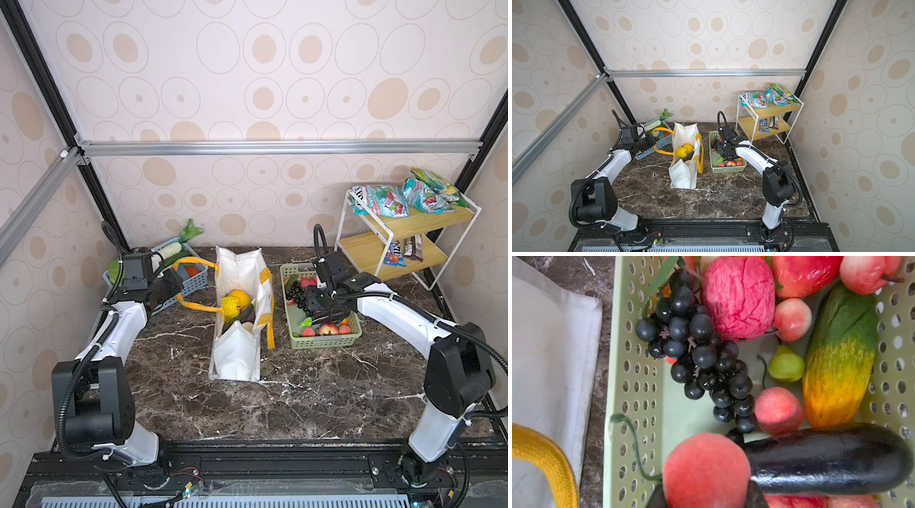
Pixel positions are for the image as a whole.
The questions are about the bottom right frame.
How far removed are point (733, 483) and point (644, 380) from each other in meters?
0.138

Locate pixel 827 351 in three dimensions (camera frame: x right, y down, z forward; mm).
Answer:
(92, -23, 178)

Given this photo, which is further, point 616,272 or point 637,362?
point 637,362

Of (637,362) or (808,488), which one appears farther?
(637,362)

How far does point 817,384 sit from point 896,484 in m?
0.077

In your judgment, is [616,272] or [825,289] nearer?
[616,272]

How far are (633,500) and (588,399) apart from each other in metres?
0.123

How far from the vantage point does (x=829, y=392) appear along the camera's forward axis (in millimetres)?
175

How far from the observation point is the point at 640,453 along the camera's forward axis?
0.620 feet

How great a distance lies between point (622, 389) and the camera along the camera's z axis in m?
0.164

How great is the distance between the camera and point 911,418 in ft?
0.515

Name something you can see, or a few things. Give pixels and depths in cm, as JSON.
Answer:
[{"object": "peach", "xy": [704, 473], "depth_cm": 8.0}]

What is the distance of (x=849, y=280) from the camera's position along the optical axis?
164 mm

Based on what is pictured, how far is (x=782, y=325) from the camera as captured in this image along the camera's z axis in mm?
192

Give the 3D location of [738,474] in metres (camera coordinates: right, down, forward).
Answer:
(0.009, 0.032, 0.084)

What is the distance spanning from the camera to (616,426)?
15.9 centimetres

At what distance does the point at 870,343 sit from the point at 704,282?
0.456ft

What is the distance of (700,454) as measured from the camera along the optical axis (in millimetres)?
85
